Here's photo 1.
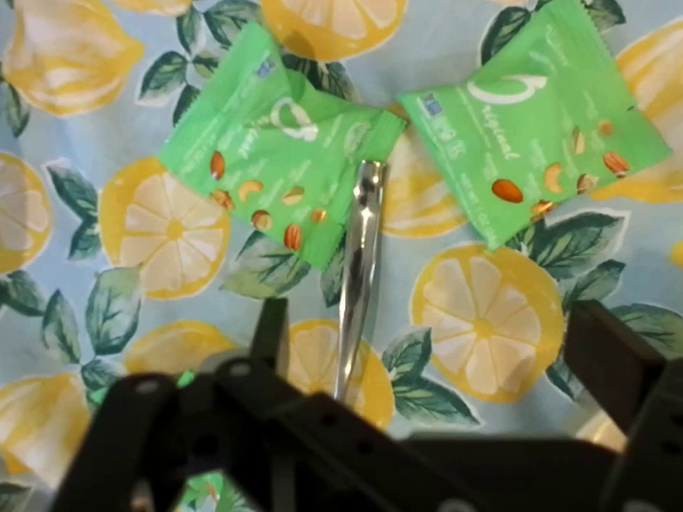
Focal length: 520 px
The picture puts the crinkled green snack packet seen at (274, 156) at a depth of 0.254 m.
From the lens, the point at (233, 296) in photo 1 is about 0.287 m away.
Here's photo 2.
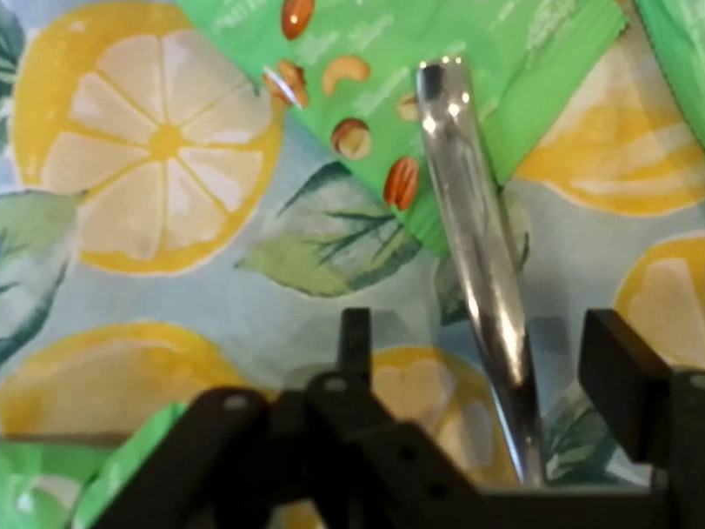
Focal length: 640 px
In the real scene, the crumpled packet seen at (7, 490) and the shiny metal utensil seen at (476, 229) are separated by 0.130 m, point to point.
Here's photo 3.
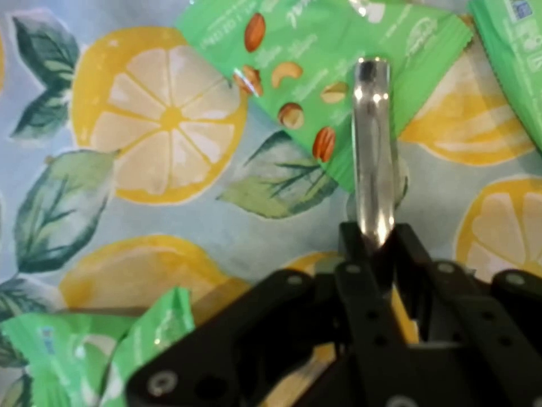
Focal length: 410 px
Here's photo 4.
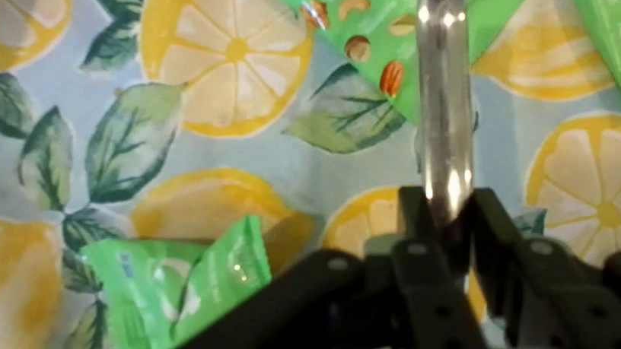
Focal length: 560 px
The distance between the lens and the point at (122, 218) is 0.244 m.
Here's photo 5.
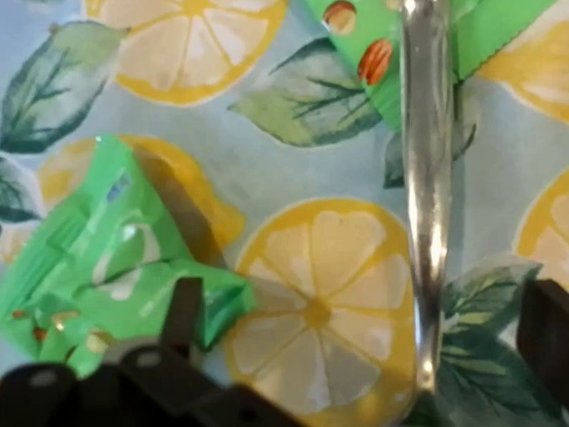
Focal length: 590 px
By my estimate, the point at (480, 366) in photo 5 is 0.194 m from the camera.
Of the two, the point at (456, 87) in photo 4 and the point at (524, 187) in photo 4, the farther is the point at (524, 187) in photo 4.
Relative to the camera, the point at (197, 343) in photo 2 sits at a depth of 0.178 m.
